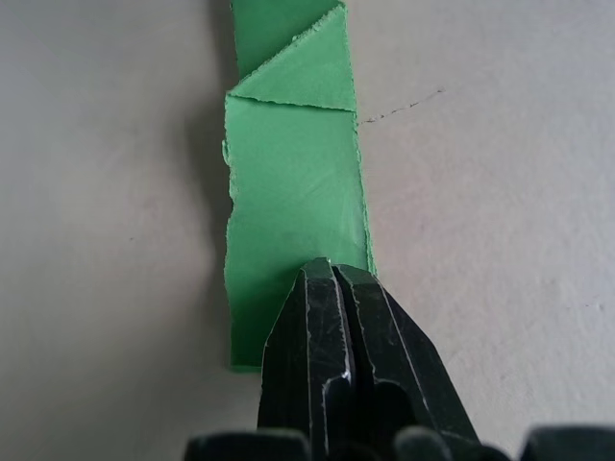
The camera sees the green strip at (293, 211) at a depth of 105 mm.
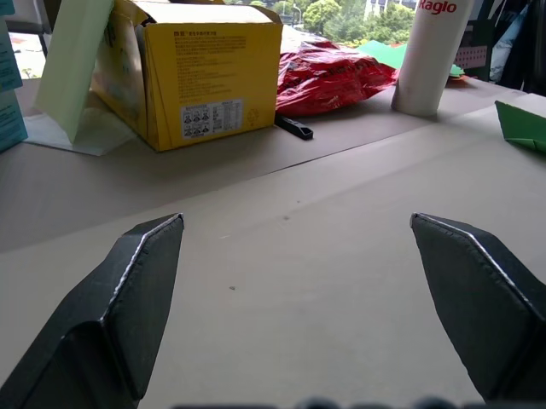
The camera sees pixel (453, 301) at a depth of 81 mm.
